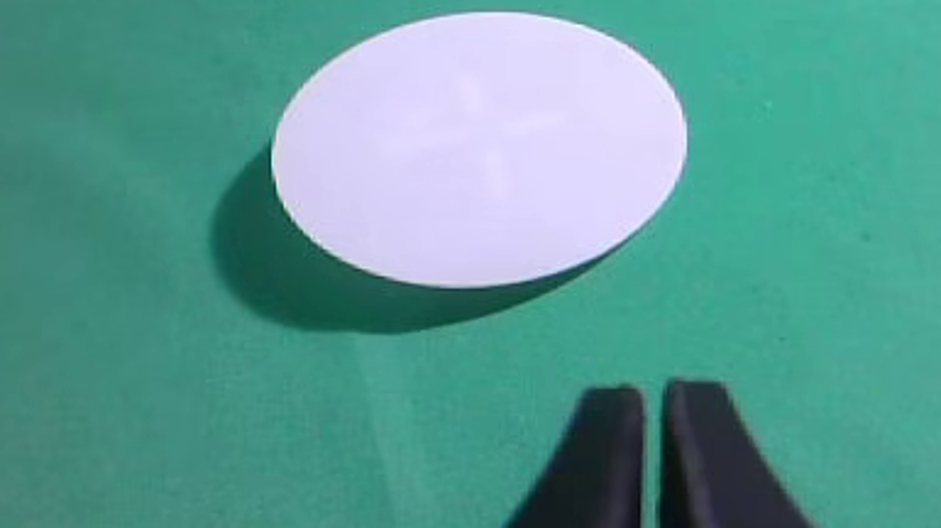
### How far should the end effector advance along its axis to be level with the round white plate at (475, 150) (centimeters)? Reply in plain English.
Along where the gripper points, the separation between its tips and the round white plate at (475, 150) is 22 cm.

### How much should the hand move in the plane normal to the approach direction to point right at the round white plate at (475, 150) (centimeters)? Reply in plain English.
The in-plane displacement from the gripper axis to the round white plate at (475, 150) amounts to 5 cm left and 5 cm down.

